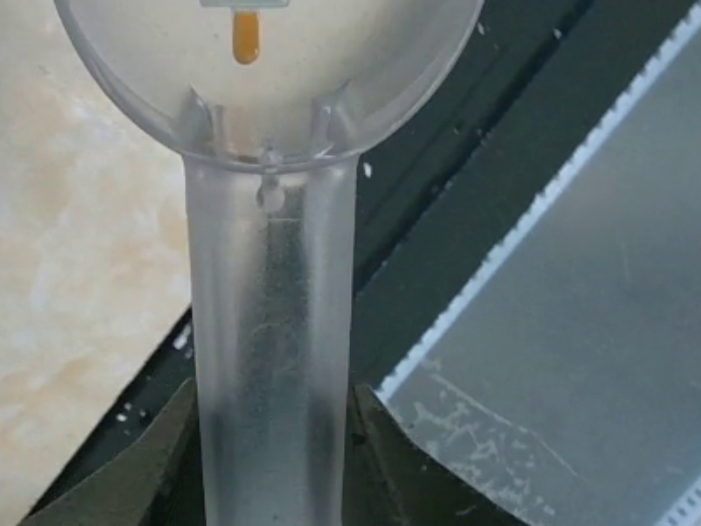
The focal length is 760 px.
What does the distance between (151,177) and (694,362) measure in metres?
0.416

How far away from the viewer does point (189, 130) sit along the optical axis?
10.0cm

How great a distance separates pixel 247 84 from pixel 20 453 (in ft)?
0.913

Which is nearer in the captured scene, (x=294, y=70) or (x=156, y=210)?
(x=294, y=70)

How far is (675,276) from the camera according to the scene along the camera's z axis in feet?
1.607

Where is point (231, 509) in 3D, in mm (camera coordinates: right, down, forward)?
(-20, 41, 124)

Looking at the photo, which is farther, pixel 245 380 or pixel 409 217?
pixel 409 217

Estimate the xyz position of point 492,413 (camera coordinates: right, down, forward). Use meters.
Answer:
(0.084, 0.091, 0.459)

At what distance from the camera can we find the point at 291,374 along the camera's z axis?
0.117 meters

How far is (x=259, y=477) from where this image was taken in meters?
0.122

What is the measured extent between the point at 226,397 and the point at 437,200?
264 mm

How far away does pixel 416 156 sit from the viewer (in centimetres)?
35.5

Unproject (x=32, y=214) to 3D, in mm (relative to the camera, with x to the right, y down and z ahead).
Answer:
(-122, -19, 279)

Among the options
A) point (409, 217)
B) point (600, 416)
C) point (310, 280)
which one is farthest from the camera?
point (600, 416)

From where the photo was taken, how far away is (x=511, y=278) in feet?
1.373

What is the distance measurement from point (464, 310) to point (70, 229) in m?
0.212

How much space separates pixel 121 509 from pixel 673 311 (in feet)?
1.587

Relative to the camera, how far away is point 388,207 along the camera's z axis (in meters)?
0.359

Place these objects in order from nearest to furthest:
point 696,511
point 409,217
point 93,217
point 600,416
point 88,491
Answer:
point 88,491, point 93,217, point 409,217, point 600,416, point 696,511

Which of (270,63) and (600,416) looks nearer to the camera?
(270,63)

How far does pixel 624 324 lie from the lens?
1.590 ft

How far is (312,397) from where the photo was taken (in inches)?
4.69

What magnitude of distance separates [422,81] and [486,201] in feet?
0.941
